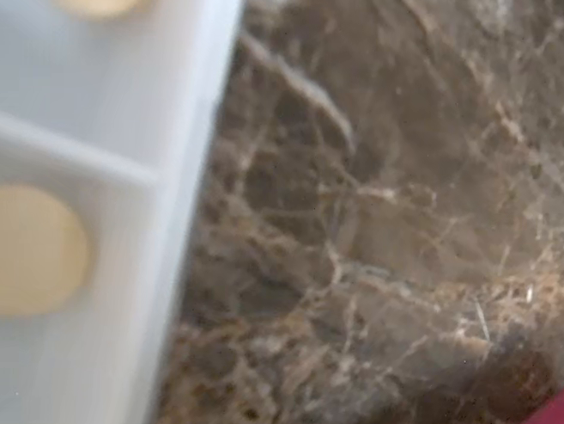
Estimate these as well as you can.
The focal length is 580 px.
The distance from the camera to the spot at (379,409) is 8.9 cm.
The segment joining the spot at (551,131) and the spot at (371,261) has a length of 4.7 cm.
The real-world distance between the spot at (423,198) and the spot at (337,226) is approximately 1.7 cm.
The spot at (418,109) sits 9.0 cm from the camera.
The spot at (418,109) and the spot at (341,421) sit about 4.7 cm from each other.
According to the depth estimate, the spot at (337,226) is 8.5 cm from the camera.
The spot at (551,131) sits 10.5 cm from the camera.
